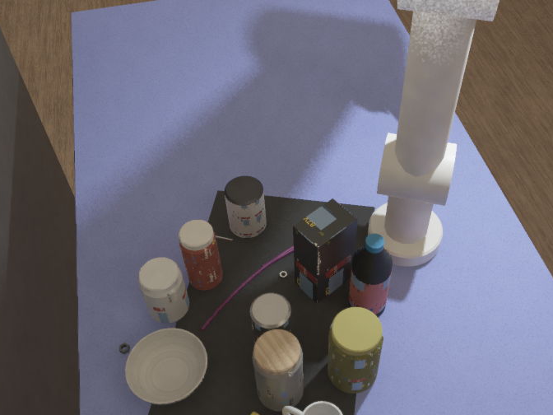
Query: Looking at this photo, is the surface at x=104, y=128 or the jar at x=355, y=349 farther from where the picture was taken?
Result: the surface at x=104, y=128
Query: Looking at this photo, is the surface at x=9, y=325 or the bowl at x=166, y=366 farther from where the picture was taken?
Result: the surface at x=9, y=325
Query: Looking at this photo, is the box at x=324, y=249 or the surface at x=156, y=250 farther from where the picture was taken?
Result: the surface at x=156, y=250
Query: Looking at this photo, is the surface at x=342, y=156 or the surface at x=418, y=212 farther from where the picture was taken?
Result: the surface at x=342, y=156
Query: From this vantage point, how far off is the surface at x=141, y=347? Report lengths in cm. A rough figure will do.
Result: 109 cm
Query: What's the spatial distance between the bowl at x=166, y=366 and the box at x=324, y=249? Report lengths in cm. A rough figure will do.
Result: 34 cm
